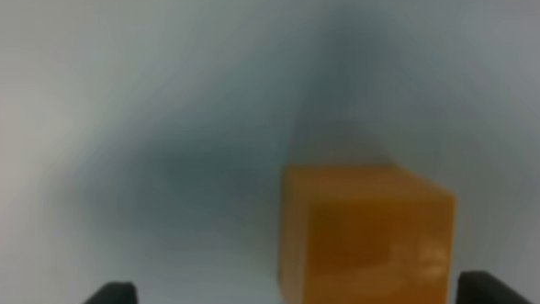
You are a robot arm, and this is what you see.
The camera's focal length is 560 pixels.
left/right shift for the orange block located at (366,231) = 2.2 cm right
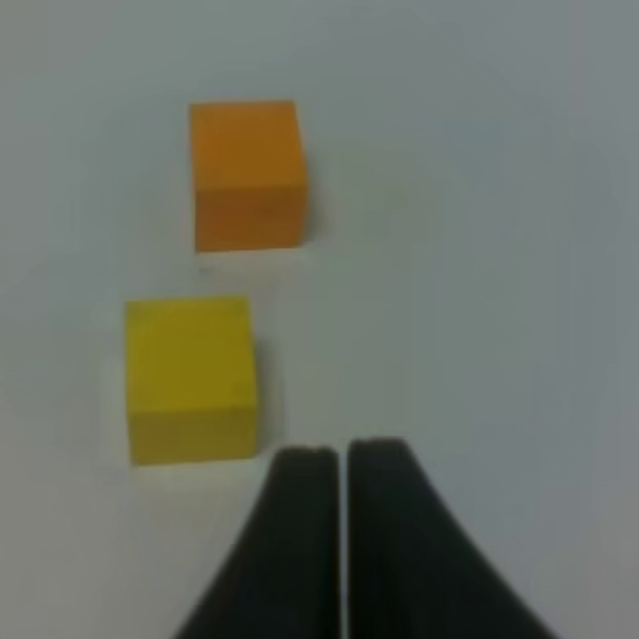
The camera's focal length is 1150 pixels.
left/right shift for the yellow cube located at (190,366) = 2.8 cm left
